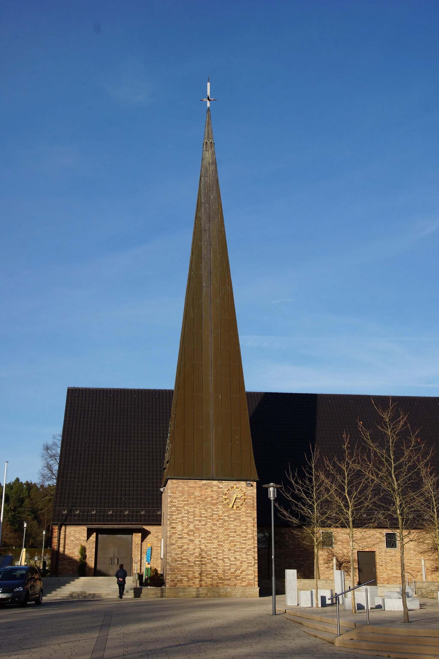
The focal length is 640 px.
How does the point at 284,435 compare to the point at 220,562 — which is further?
the point at 284,435

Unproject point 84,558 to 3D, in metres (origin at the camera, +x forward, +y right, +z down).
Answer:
(29.48, -6.15, 10.47)

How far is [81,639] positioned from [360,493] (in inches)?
776

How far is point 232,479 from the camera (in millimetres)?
24266

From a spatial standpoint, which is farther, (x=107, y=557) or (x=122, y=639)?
(x=107, y=557)

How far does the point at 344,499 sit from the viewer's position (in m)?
29.5

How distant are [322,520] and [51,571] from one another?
1264 cm

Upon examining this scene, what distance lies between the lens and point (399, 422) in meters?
36.1

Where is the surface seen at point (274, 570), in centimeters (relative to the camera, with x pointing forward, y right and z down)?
(2144, 183, 800)

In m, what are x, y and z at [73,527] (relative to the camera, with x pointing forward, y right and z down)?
(29.86, -6.76, 9.18)

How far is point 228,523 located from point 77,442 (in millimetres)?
12129

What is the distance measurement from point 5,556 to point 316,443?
23.5m

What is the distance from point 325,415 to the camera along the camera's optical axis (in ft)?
117

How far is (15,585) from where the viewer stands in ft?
66.3

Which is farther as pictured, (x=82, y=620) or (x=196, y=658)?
(x=82, y=620)

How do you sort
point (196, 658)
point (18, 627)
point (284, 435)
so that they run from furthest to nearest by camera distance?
point (284, 435) > point (18, 627) > point (196, 658)

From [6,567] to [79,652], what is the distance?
36.3 ft

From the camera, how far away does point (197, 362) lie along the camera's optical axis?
25.8 meters

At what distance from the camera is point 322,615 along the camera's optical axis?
1641 centimetres

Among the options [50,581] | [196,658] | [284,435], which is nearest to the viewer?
[196,658]

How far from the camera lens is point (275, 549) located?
95.9 feet

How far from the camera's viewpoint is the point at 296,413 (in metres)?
35.3

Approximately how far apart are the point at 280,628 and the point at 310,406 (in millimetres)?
21314
